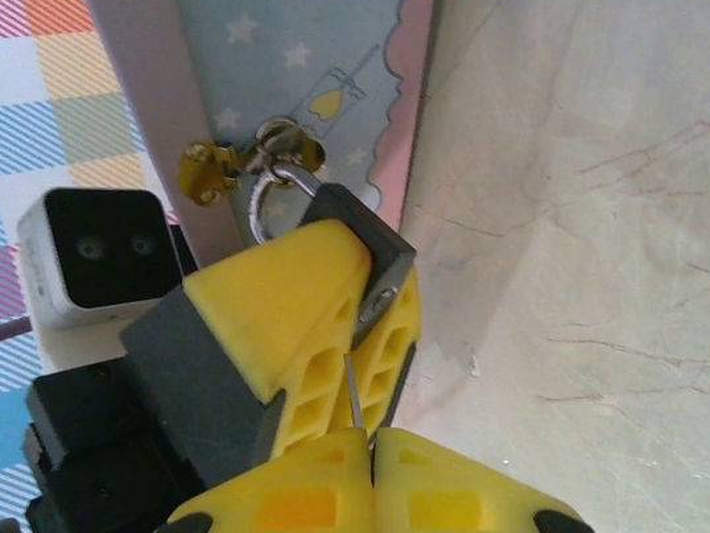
[request] The surface at (x=56, y=298) vs the key at pixel (x=354, y=404): is the first one farther from the camera? (Y/N)
[reply] Y
[request] Could you tell me how far apart the surface at (x=325, y=401) and the surface at (x=236, y=112) really are? In inches, please.
[reply] 2.9 inches
[request] Are the camera and the padlock at pixel (x=383, y=253) separated by more than 9.5 inches? (Y/N)
[reply] N
[request] How far is the surface at (x=432, y=458) from where the picture was taken? In inches, please.
[reply] 3.1 inches
[request] Compute the depth of the surface at (x=236, y=112) in camera coordinates. In inches, please.
[reply] 5.0 inches
[request] Who is nearer to the camera, the surface at (x=333, y=490) or the surface at (x=325, y=401)?
[reply] The surface at (x=333, y=490)
[request] Camera-to-surface at (x=75, y=42) range? In inches, please.
[reply] 27.0 inches
